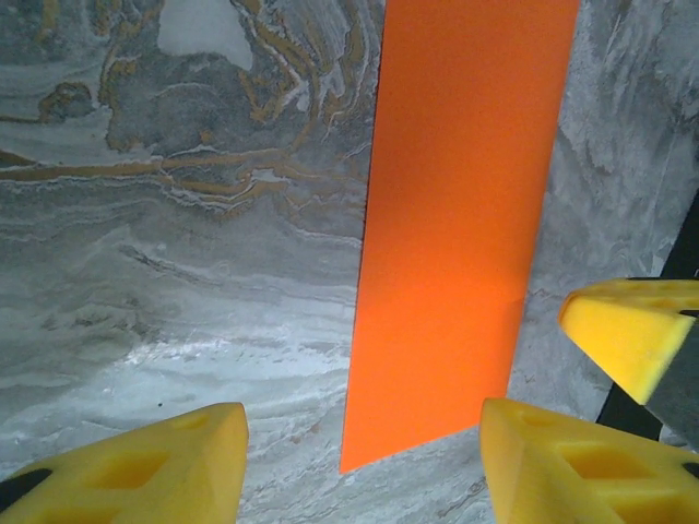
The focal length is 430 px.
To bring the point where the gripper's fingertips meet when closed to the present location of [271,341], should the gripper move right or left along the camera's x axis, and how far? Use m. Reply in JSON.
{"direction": "left", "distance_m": 0.027}

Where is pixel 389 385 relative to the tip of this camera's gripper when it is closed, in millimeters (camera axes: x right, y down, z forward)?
(13, 14, 79)

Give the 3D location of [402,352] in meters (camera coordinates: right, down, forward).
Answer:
(0.019, 0.036, 0.171)

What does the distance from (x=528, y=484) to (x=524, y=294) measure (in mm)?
161

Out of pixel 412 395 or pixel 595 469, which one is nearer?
pixel 595 469

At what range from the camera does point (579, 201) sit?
22.4 centimetres

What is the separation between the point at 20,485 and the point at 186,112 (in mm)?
76

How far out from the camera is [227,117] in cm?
10.4

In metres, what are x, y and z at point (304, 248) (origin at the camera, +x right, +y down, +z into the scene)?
(-0.015, -0.004, 0.128)

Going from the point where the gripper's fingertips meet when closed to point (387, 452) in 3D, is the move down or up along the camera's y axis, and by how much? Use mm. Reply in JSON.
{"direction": "down", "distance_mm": 47}

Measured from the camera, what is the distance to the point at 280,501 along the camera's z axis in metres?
0.153

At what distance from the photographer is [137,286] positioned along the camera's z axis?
10.2 centimetres

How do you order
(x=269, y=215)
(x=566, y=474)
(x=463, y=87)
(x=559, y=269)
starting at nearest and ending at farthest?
(x=566, y=474) < (x=269, y=215) < (x=463, y=87) < (x=559, y=269)

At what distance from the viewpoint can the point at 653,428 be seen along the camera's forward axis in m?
0.319

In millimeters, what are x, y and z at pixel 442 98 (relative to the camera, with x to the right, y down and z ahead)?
(30, -55, 144)

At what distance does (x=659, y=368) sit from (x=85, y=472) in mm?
164

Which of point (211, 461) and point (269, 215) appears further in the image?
point (269, 215)

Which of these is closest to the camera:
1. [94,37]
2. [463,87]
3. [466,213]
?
[94,37]

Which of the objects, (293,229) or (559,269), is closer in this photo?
(293,229)

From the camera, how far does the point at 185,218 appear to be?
10.5cm

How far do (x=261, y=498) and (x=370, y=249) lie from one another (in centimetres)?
9.4

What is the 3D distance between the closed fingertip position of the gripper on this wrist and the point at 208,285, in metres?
0.053

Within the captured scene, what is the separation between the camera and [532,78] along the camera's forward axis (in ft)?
0.559

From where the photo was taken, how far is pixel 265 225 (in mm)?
118

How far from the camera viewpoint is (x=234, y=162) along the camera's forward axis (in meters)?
0.108

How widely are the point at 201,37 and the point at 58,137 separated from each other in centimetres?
3.7

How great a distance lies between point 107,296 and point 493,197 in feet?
0.471
